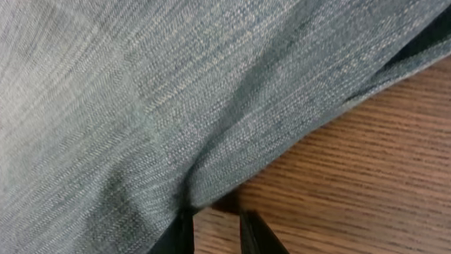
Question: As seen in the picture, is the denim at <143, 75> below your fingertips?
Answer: No.

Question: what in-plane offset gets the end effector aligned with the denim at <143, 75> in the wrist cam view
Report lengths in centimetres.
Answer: Left by 3.0 centimetres / up by 4.2 centimetres.

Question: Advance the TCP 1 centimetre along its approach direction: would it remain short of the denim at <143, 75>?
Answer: Yes.

